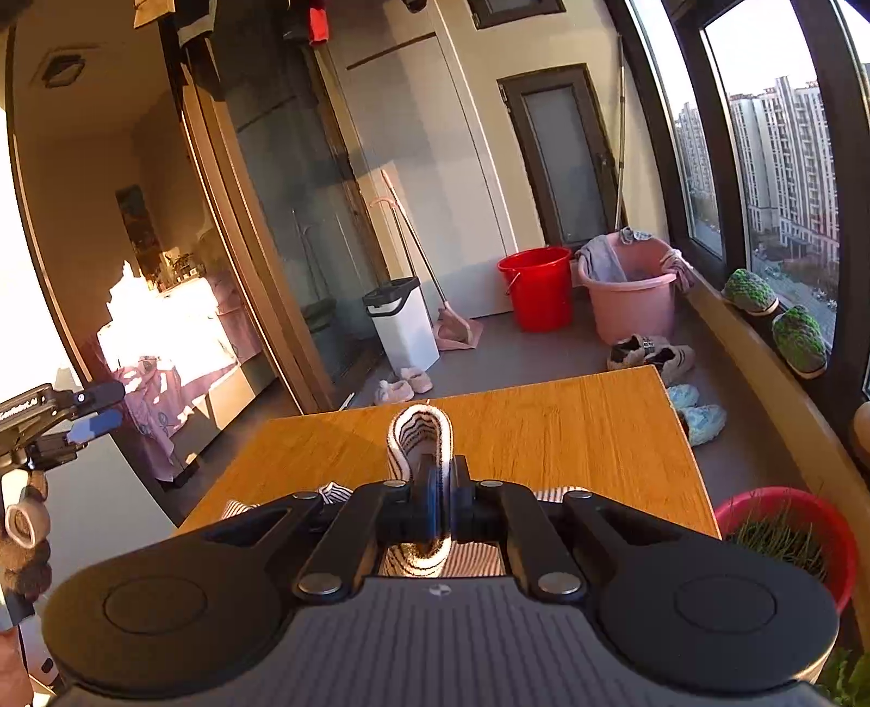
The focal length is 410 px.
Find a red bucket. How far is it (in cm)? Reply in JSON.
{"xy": [536, 276], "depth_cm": 159.8}
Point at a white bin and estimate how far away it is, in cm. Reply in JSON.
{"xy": [397, 308], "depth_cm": 158.2}
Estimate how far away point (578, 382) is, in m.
0.420
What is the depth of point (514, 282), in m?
1.675
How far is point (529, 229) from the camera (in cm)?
185.4
